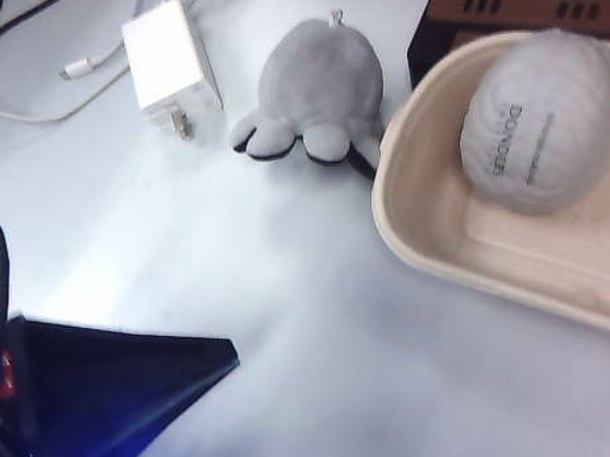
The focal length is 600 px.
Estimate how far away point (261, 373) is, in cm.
30.7
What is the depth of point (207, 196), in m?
0.353
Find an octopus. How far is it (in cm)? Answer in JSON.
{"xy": [311, 95], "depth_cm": 27.3}
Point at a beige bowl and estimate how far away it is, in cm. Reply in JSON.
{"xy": [424, 236], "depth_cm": 28.4}
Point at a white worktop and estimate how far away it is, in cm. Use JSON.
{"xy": [344, 349], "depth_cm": 29.6}
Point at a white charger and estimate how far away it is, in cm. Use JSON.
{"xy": [170, 65], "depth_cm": 35.4}
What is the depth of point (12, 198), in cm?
40.9
